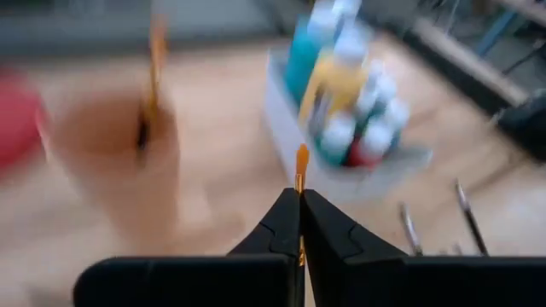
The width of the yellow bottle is 4.5 centimeters.
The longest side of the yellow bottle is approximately 10.1 centimeters.
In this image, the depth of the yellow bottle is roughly 23.6 centimeters.
